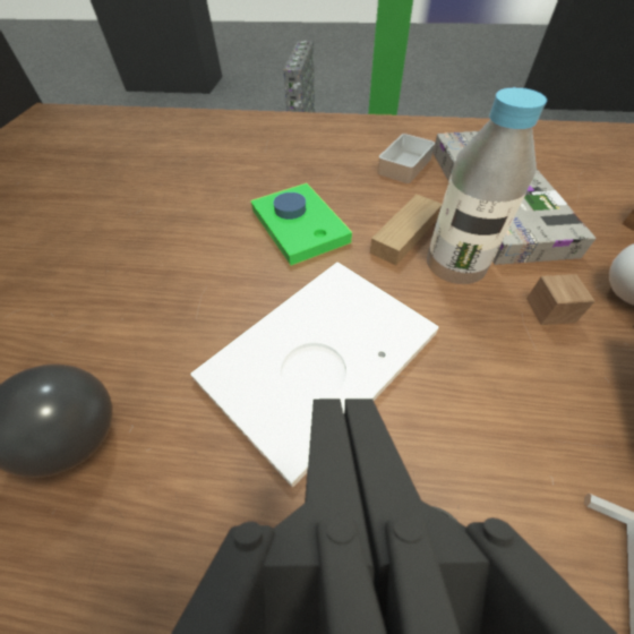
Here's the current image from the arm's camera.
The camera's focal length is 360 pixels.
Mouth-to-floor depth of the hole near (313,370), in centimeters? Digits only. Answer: 0.6
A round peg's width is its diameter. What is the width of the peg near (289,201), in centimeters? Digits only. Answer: 3.4
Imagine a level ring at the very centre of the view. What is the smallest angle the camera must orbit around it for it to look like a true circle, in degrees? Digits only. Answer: 38
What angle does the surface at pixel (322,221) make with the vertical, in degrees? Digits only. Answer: 90
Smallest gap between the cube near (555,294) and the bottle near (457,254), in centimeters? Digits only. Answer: 3.9
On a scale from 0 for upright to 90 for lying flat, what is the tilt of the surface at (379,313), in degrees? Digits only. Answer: 90
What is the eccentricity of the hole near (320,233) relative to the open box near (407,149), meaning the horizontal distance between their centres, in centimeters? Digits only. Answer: 18.0
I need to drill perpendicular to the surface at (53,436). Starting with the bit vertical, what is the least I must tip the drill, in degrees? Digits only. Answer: 57
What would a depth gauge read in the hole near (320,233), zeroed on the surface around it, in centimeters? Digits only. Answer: 0.6
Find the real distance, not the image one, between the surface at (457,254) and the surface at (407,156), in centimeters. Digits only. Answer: 22.1
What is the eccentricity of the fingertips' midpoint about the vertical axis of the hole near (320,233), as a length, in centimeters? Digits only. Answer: 23.9
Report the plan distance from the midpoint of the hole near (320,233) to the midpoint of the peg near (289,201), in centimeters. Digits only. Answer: 5.0
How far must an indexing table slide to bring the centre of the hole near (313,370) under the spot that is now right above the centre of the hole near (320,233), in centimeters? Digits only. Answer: 15.1
